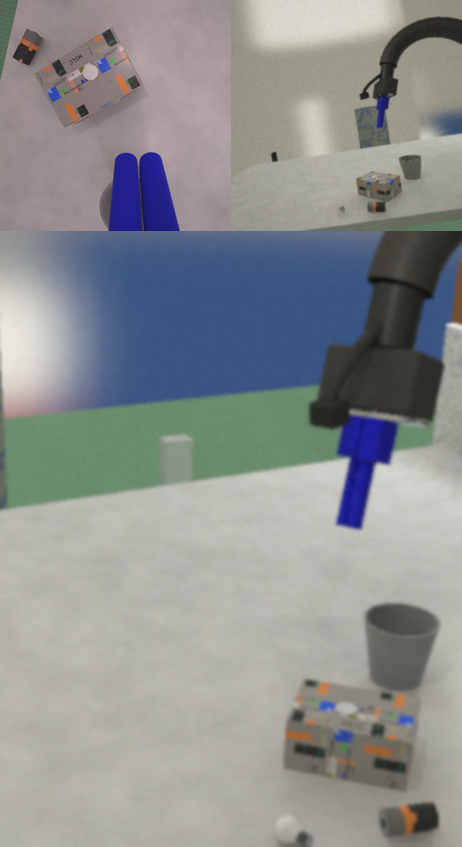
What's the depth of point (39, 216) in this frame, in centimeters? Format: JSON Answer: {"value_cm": 37.0}
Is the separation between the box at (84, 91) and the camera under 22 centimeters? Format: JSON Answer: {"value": false}
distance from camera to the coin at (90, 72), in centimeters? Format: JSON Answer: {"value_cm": 27.5}
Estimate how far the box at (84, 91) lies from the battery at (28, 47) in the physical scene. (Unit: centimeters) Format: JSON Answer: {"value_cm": 12.5}
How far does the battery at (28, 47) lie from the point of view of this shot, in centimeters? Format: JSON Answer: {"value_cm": 32.6}
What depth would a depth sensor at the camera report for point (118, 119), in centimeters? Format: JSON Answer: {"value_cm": 33.4}
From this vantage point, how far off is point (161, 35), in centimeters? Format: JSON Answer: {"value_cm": 31.3}
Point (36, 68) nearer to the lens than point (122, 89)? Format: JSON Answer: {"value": false}
